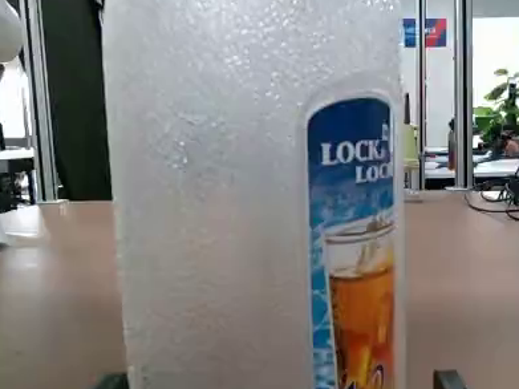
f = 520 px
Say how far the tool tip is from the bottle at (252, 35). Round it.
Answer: 4 in
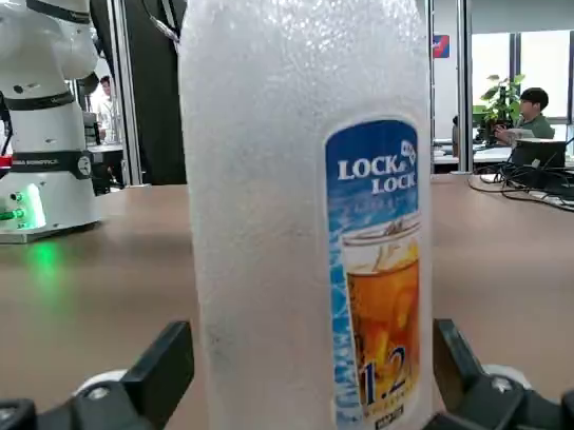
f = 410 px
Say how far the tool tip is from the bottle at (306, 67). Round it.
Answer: 4 in
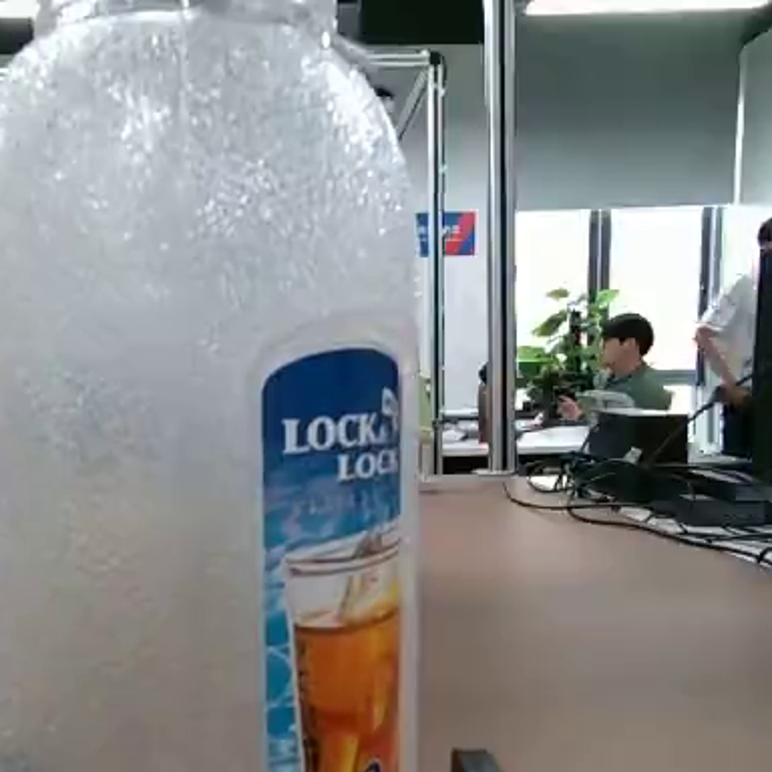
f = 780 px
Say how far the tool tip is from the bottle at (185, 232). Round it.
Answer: 4 in
